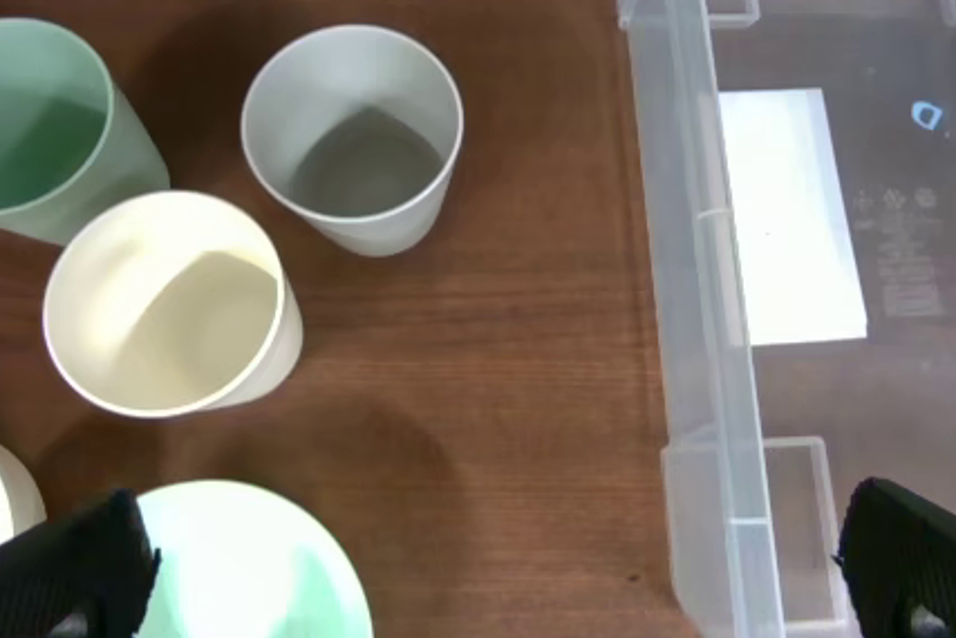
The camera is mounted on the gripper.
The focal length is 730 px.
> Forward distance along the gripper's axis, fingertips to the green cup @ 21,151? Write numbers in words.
twenty-three centimetres
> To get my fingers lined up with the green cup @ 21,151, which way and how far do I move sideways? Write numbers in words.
twenty-one centimetres left
